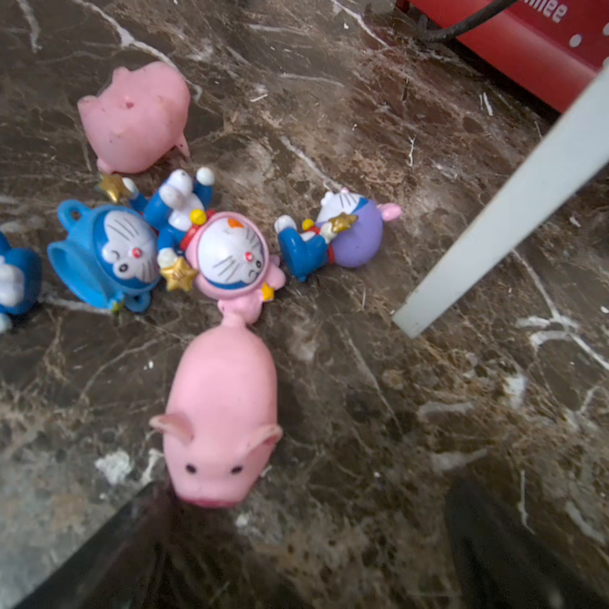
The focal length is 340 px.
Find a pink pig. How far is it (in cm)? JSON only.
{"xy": [133, 121], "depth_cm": 13.5}
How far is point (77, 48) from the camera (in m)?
0.186
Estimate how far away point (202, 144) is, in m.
0.171
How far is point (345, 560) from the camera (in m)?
0.102
